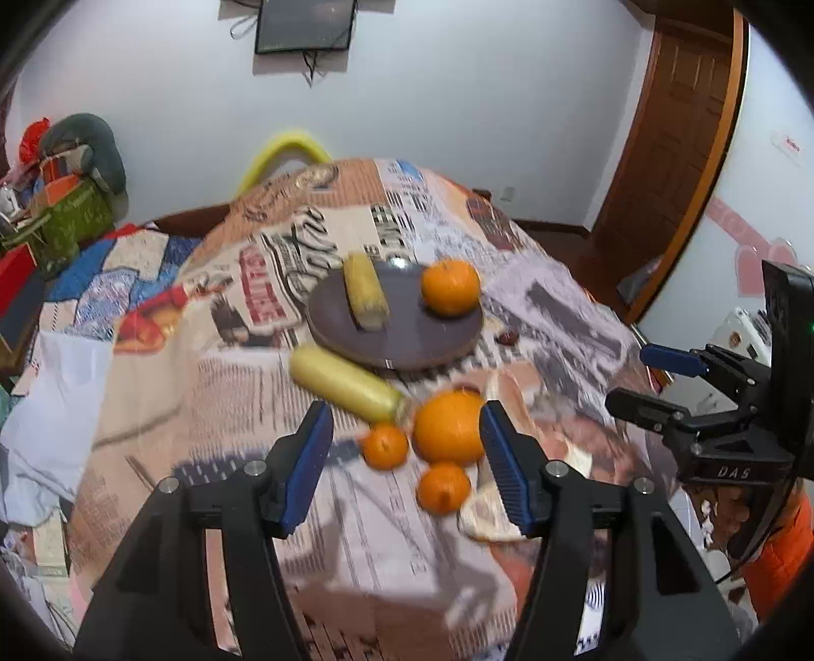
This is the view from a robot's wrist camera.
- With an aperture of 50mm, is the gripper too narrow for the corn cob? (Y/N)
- N.
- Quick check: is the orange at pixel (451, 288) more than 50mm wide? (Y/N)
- Y.
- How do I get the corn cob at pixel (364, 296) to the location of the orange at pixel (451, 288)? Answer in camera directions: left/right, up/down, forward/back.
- Right 90mm, up 11mm and forward 12mm.
